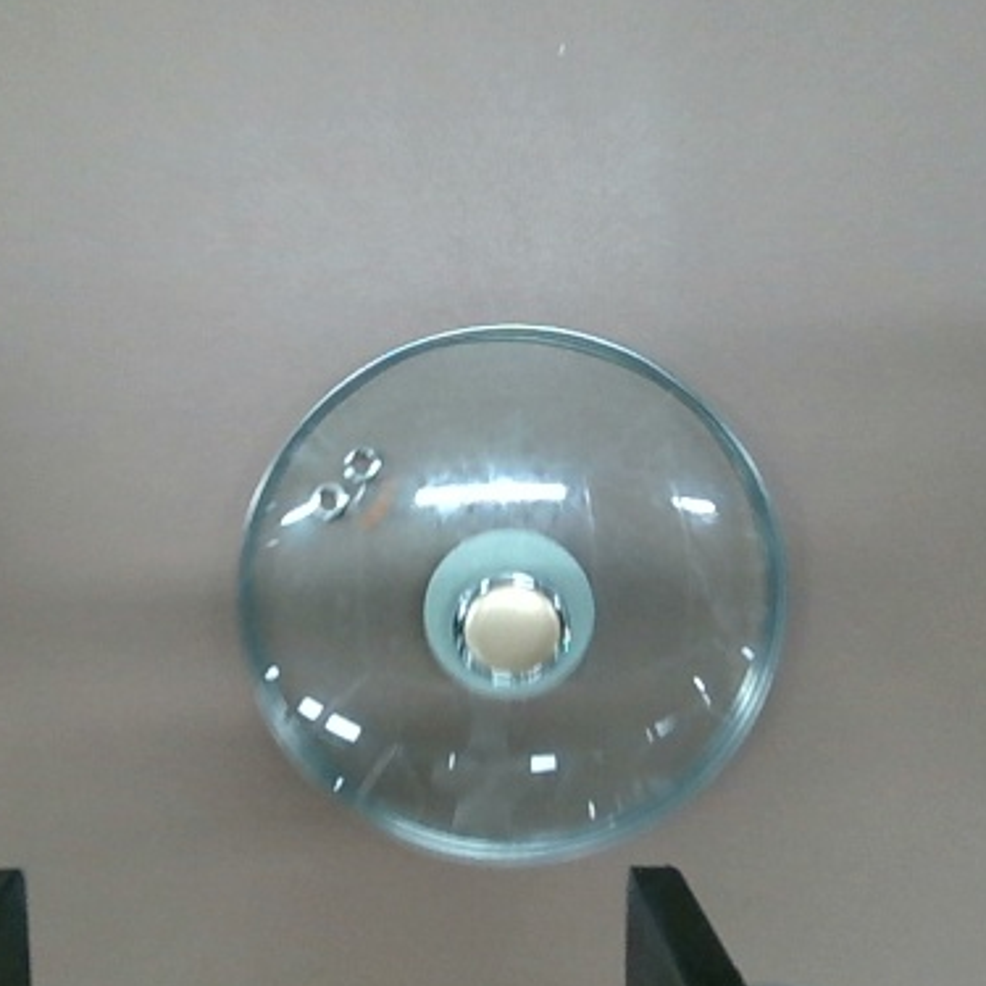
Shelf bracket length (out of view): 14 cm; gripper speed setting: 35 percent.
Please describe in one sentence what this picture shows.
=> A round, transparent glass lid with a central knob rests on a plain greyish-brown surface, with two dark gripper fingers visible at the bottom edge.
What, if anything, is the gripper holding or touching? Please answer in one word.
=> Nothing
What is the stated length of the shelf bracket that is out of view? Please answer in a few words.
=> 14 cm
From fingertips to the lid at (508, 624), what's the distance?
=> Around 25.1 cm.
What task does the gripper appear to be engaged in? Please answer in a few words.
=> Approaching a glass lid
